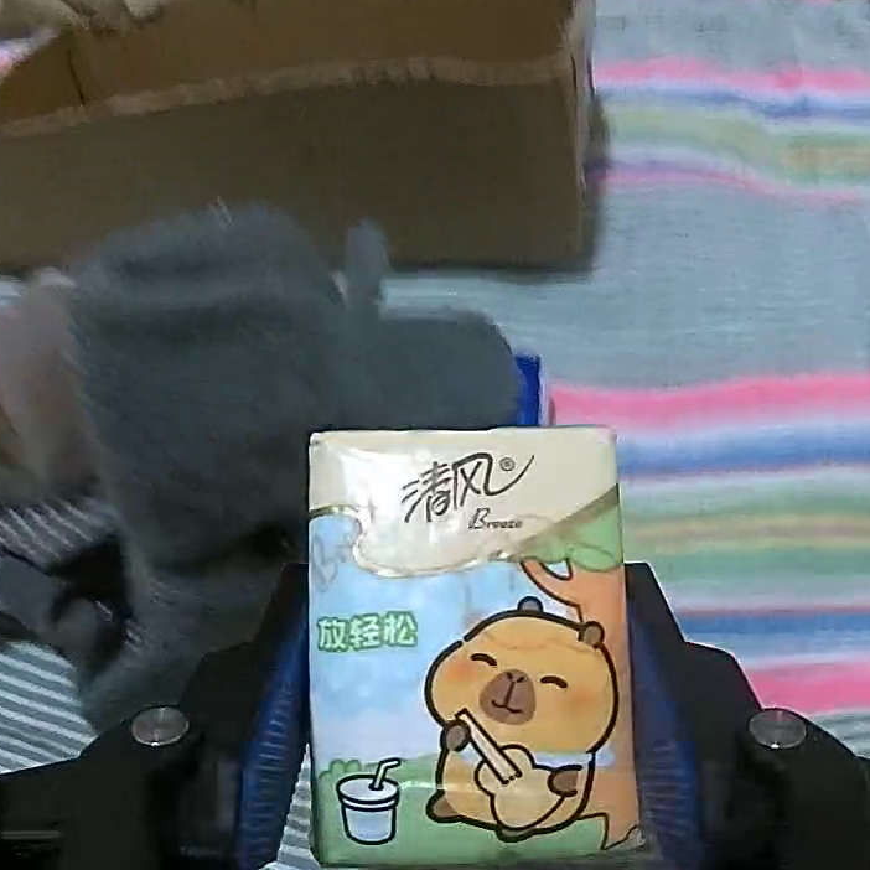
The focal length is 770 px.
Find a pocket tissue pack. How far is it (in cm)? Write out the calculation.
Pixel: (466, 636)
Edges: (310, 649), (626, 642)
Apparent span = sqrt((626 - 310)^2 + (649 - 642)^2) = 316 px
Physical span ≈ 4.3 cm
Distance = focal length * physical span / apparent span = 770 * 4.3 / 316 = 10.5 cm
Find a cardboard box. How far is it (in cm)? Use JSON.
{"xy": [412, 99], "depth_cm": 19.2}
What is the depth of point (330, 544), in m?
0.102
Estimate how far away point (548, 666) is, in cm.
9.6
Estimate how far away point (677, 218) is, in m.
0.246
